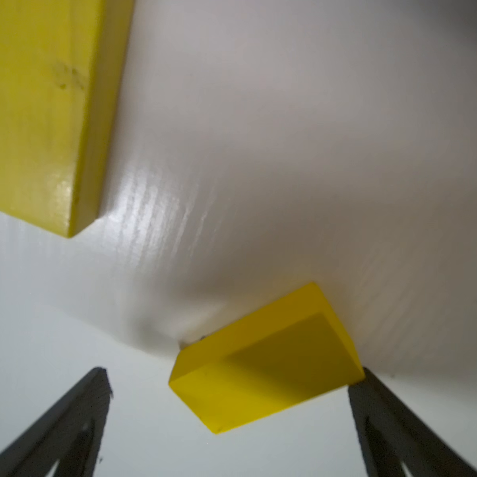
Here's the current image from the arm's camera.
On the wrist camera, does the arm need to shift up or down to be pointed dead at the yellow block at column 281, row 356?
up
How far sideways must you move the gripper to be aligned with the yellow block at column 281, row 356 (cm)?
right: 1.8
